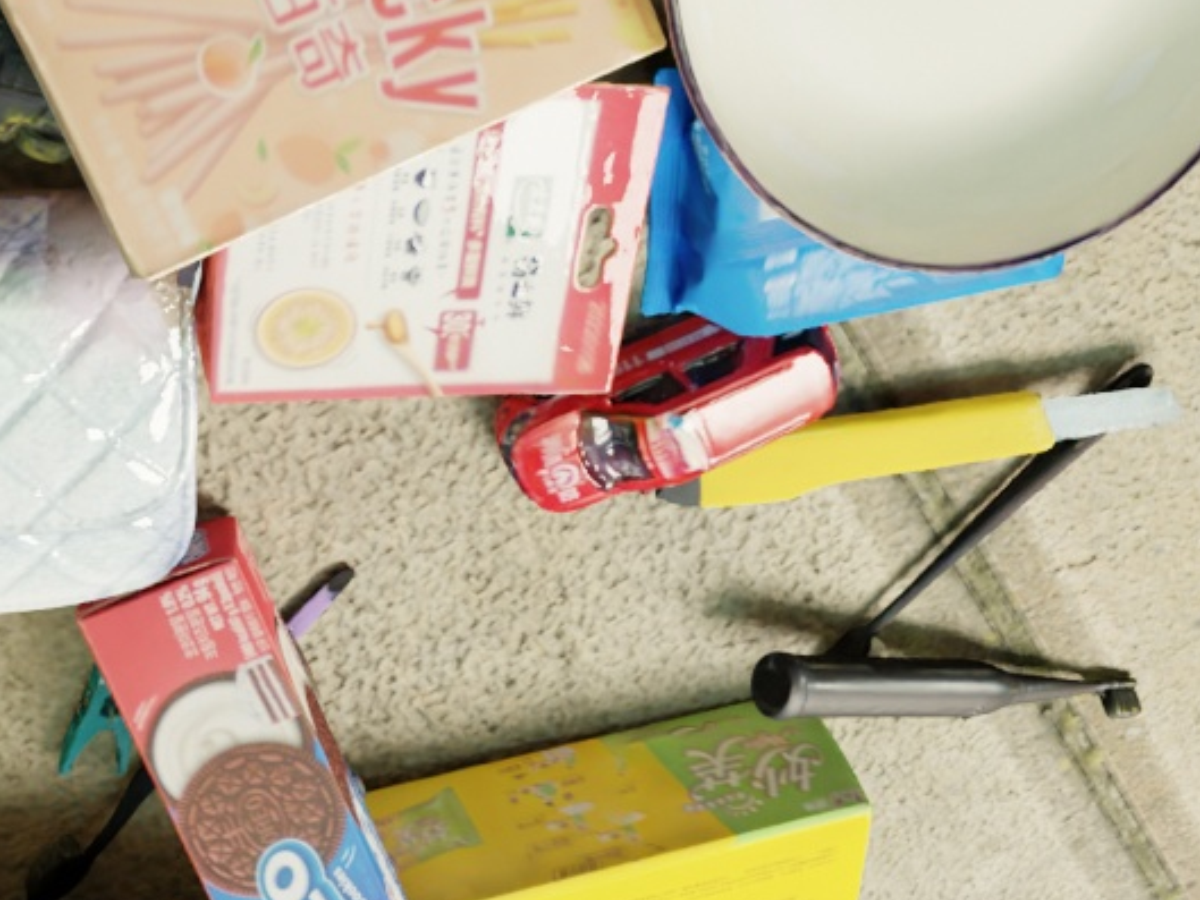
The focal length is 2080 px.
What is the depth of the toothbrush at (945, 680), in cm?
85.2
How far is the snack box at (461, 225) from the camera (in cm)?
62.1
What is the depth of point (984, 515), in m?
0.806
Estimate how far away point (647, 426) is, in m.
0.680
